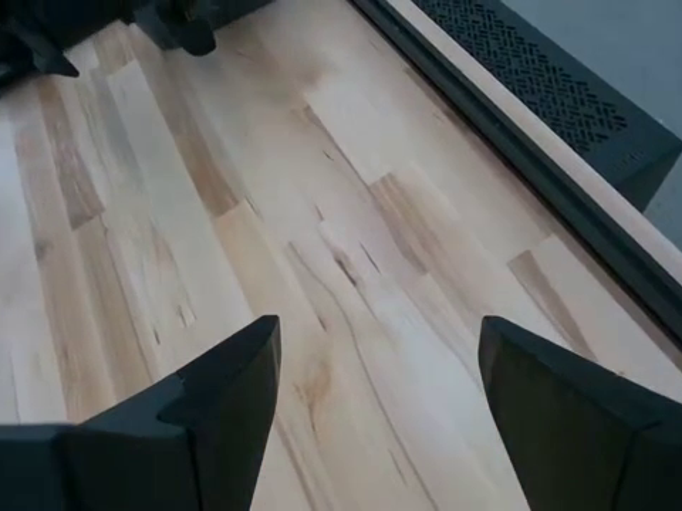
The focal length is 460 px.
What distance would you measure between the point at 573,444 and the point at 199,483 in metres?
0.055

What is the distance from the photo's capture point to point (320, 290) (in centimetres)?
35.3

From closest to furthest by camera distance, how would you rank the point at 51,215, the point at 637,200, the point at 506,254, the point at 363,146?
the point at 506,254 → the point at 363,146 → the point at 51,215 → the point at 637,200

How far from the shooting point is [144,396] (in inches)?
2.64

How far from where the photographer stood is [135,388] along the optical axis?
1.187 feet

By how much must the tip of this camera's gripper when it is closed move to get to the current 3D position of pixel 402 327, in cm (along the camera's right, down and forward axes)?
(3.2, 3.1, 21.5)

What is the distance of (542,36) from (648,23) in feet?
3.003

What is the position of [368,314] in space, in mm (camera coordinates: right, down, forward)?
(20, 43, 335)

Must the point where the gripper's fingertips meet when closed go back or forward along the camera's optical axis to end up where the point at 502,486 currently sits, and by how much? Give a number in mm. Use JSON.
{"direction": "forward", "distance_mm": 160}

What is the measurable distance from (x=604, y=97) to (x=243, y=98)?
1.703 feet

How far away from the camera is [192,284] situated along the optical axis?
388mm

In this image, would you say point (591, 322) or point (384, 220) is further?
point (384, 220)

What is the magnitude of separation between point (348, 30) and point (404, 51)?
7.5 centimetres

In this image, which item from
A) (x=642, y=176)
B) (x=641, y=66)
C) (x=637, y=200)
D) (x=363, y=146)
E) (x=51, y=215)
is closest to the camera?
(x=363, y=146)

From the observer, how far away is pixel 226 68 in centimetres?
49.0

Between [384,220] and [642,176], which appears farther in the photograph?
[642,176]

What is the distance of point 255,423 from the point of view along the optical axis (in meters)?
0.084

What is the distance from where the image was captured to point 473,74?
0.390 meters

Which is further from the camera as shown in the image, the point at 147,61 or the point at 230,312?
the point at 147,61

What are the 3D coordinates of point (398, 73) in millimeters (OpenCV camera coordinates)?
(53, -167, 424)

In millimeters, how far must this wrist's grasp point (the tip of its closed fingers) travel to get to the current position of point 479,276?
232

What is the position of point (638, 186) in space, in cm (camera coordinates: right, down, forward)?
(41.5, -9.6, 63.8)

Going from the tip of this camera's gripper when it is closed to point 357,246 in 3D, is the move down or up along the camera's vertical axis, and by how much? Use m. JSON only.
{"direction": "up", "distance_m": 0.027}

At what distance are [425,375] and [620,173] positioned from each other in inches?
18.59

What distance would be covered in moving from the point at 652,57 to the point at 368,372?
57.44 inches

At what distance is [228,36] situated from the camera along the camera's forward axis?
512 millimetres

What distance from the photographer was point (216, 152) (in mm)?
442
